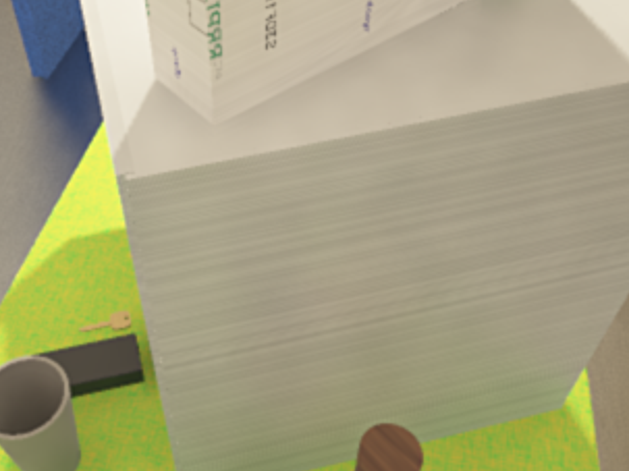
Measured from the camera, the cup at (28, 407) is 548mm away.
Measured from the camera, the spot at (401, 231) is 392mm away.
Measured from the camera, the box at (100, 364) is 609mm away.
